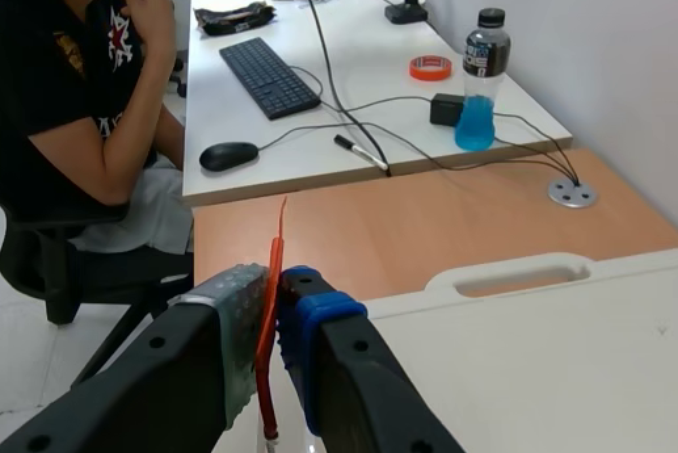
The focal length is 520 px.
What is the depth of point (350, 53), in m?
1.24
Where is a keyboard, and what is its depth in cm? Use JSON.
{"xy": [279, 92], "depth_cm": 107.6}
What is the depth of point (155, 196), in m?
1.08
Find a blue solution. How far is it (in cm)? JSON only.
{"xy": [475, 129], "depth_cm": 88.6}
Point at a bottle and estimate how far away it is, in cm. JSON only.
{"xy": [489, 41], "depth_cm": 77.3}
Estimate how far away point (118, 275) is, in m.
1.15
